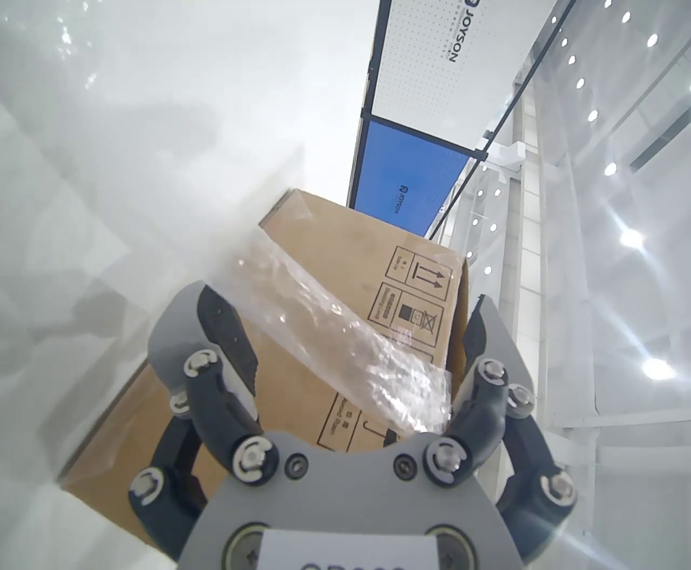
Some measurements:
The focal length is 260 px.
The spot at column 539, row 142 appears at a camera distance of 529 centimeters.
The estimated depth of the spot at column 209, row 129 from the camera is 12 centimeters.
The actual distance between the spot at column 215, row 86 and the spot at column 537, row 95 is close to 794 centimeters.
